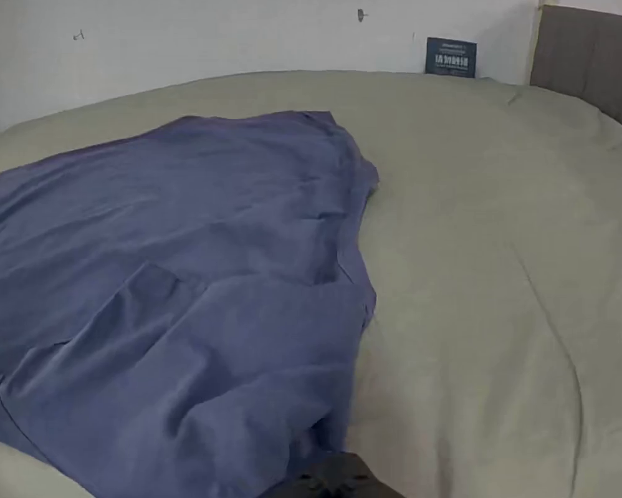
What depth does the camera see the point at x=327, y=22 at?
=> 100.1 cm from the camera.
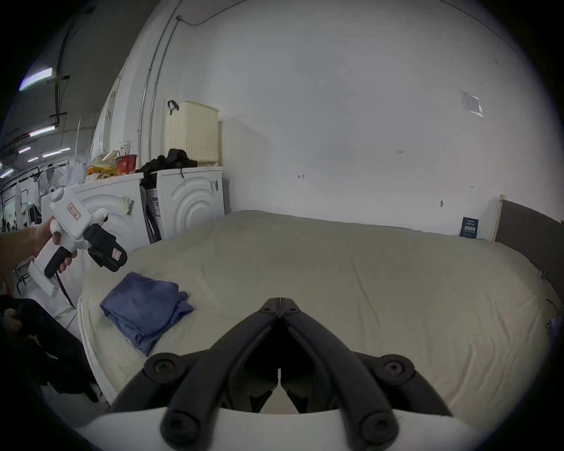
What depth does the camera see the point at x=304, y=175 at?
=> 107.5 cm from the camera.
